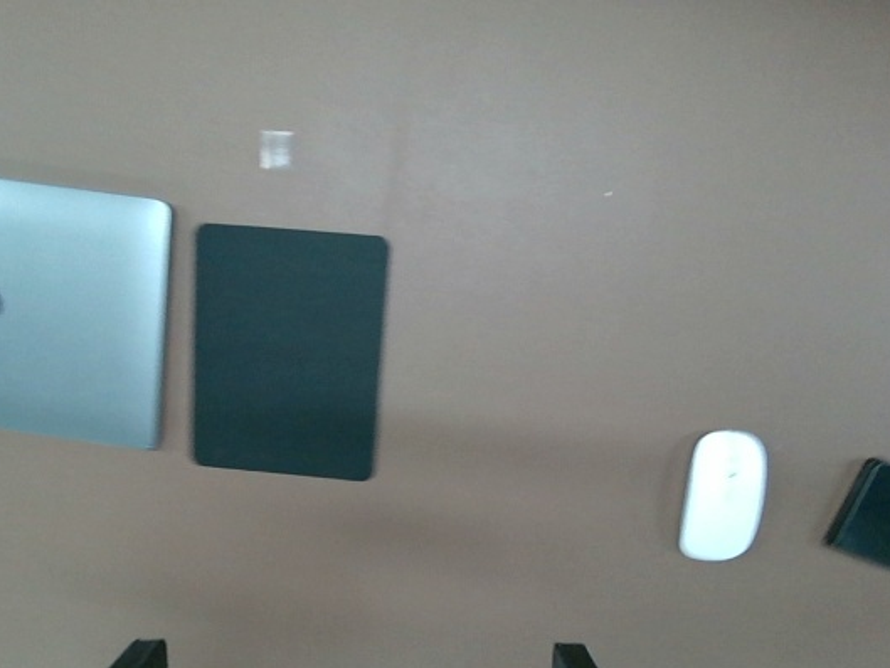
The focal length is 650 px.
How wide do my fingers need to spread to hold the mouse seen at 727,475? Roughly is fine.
6 centimeters
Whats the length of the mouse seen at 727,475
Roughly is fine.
11 centimeters
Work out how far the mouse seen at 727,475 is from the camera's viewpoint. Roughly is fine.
53 centimeters
